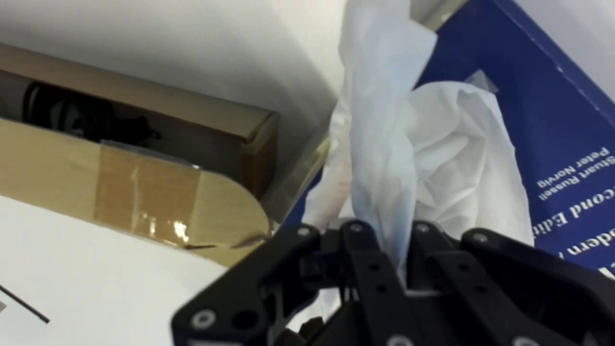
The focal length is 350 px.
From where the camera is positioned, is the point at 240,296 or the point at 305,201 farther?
the point at 305,201

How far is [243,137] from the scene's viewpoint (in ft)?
0.687

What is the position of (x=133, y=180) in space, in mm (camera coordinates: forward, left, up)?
(166, 83, -3)

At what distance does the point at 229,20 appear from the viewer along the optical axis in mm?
219

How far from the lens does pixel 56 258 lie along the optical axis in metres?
0.423

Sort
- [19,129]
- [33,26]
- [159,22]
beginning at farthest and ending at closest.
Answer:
[33,26] → [159,22] → [19,129]

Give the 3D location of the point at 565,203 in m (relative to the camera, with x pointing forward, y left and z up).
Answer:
(0.182, -0.132, -0.015)

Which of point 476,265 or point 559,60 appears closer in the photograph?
point 476,265

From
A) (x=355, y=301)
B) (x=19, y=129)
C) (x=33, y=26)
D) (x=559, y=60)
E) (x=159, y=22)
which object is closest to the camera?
(x=355, y=301)

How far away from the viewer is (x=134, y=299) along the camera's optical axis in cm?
43.4

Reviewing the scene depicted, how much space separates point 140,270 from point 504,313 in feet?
1.317

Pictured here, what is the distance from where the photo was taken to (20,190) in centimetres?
17.7

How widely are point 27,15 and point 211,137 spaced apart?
163 millimetres

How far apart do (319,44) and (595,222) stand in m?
0.178

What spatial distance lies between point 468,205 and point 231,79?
169 mm

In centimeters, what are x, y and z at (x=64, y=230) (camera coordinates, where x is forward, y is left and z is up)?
(38.5, 26.8, -6.1)

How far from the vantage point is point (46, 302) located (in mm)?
497

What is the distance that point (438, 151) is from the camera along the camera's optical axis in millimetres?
156

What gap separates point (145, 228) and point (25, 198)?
66mm

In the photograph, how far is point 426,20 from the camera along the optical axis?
18.2 centimetres

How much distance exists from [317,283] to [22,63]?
27.3cm

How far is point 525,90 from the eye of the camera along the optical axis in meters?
0.156

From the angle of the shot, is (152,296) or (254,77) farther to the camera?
(152,296)
